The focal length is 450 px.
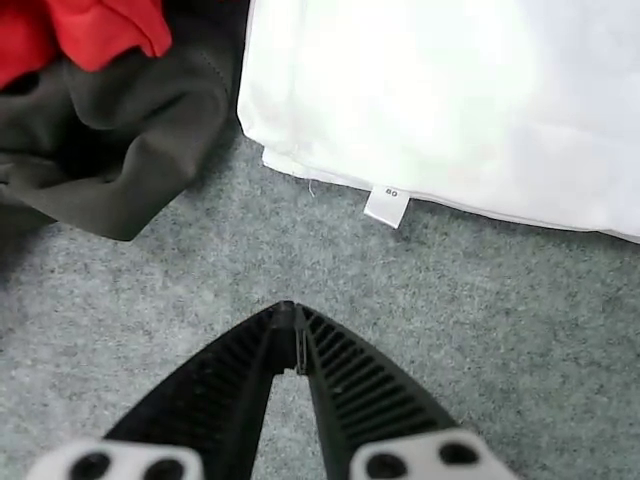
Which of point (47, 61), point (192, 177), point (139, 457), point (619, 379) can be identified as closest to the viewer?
point (139, 457)

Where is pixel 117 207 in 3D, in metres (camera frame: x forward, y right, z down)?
(0.154, -0.065, -0.010)

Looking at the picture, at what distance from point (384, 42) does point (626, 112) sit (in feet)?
0.338

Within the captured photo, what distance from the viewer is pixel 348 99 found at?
179mm

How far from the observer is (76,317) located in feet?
0.677

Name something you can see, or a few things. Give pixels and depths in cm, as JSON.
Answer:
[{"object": "small tag", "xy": [387, 206], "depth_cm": 18.6}, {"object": "dark shirt", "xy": [111, 139], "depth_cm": 17.5}]

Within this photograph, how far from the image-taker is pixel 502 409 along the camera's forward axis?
0.690 feet

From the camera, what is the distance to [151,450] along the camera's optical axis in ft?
0.249

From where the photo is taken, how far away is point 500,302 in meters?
0.201

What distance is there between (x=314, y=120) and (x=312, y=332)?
3.68 inches

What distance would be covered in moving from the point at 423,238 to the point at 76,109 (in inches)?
5.58

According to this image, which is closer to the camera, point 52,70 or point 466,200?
point 52,70

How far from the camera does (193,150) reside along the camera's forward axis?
16.9 cm

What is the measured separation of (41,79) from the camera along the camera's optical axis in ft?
0.488

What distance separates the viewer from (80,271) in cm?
20.3

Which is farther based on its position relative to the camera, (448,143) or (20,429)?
(20,429)

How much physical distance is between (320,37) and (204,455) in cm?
15.2

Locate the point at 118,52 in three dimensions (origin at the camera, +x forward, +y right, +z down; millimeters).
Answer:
(133, -55, -53)
